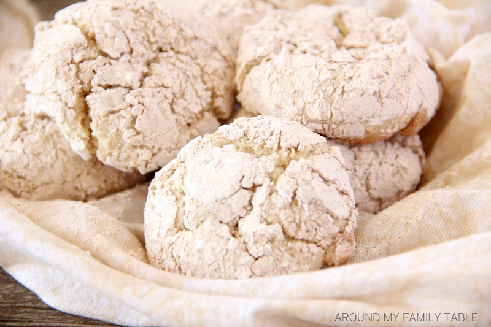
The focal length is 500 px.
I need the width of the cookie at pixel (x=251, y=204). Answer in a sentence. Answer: The true width of the cookie at pixel (x=251, y=204) is 2.6 in.
